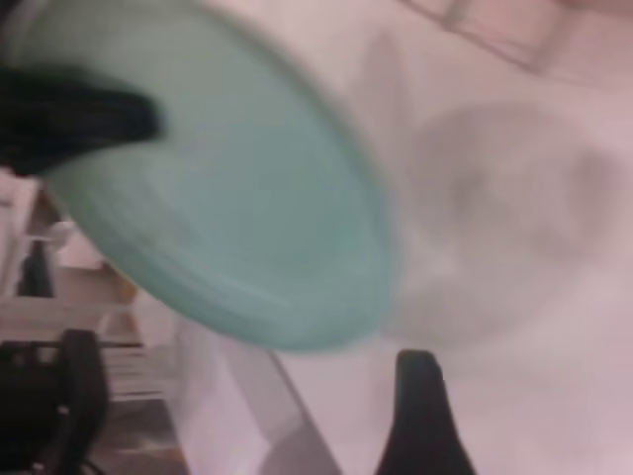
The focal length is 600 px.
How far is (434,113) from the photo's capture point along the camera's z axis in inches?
15.15

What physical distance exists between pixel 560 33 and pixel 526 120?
0.047m

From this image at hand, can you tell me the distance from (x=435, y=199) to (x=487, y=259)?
55 millimetres

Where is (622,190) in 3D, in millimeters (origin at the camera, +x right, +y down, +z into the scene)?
(146, -24, 284)

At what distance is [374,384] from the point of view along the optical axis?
398 mm

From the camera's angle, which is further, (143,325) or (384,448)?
(143,325)

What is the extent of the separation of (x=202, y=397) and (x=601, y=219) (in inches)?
37.72

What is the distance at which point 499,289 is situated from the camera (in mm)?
330

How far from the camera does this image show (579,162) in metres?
0.303

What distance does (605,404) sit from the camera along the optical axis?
0.279 metres

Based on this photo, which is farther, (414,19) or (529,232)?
(414,19)

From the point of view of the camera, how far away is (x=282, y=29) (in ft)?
1.789

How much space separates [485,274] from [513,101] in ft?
0.322

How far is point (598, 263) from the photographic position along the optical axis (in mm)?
289

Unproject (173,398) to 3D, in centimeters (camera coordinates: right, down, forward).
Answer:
(-28.0, 31.8, 123.4)

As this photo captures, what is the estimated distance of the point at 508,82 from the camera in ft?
1.125

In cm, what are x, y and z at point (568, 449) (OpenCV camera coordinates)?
(12.3, 9.9, 29.0)

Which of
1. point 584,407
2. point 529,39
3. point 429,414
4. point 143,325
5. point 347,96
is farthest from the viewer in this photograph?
point 143,325

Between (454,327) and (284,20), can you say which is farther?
(284,20)

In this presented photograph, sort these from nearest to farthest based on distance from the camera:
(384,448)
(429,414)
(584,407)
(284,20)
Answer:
(429,414) < (584,407) < (384,448) < (284,20)

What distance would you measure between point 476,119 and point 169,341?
40.80 inches

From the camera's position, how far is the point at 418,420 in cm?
9.7

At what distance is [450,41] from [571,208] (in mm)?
142
